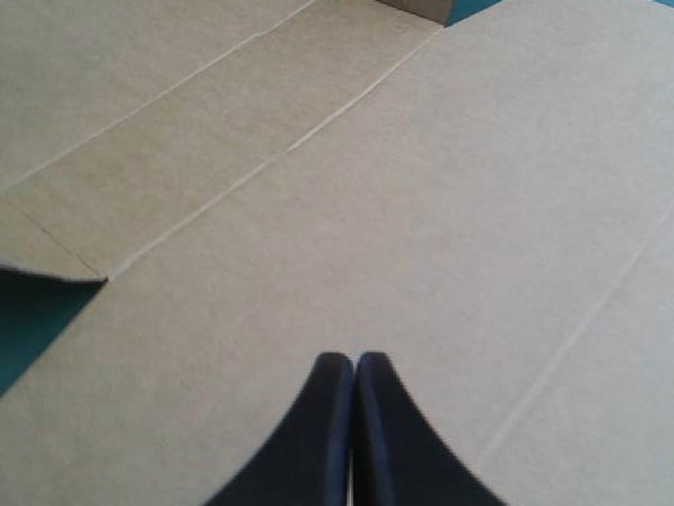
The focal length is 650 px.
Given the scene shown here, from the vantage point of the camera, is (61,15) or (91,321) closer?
(91,321)

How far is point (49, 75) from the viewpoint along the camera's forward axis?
1.308 ft

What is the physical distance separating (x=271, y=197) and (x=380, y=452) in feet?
0.85

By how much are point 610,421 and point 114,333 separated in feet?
0.68

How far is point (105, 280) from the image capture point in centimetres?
30.4

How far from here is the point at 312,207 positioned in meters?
0.33

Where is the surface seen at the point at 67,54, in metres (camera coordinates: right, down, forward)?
(-0.170, -0.126, 0.412)

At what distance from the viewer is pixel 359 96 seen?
15.16 inches

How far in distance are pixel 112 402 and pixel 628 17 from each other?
39.7cm

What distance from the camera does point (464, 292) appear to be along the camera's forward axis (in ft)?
0.97

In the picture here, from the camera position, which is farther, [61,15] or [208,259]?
[61,15]

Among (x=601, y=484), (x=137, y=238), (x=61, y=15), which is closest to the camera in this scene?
(x=601, y=484)

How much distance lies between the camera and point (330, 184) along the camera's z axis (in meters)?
0.34

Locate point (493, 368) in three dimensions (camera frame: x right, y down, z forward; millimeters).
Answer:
(65, 48, 273)

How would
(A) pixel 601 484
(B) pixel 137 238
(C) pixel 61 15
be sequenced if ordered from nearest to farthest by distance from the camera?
(A) pixel 601 484
(B) pixel 137 238
(C) pixel 61 15

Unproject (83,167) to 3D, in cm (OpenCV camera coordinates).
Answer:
(-13.6, -4.6, 34.9)

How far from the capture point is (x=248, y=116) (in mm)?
374

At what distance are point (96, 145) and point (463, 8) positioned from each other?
0.26 metres

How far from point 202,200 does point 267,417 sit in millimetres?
124

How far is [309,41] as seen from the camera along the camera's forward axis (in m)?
0.42

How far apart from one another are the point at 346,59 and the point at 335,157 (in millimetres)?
89

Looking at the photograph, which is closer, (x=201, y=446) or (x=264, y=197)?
(x=201, y=446)

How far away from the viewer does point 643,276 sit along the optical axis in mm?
301
